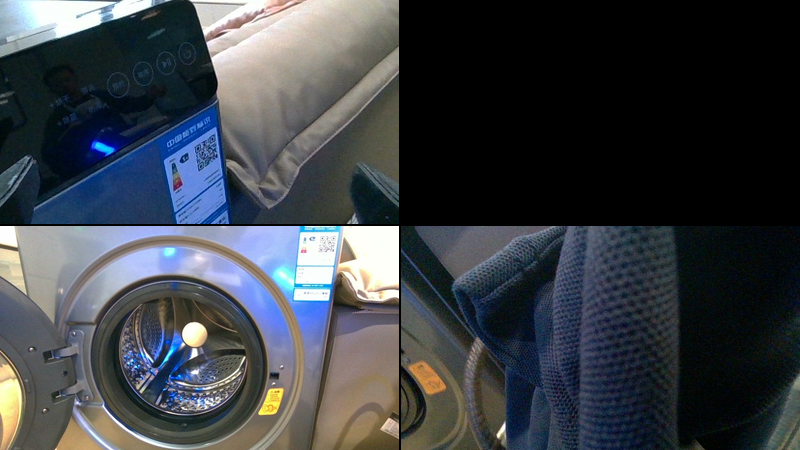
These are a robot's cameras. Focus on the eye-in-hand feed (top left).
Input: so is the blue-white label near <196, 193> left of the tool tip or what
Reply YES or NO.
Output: NO
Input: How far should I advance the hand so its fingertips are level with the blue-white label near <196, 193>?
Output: 179 mm
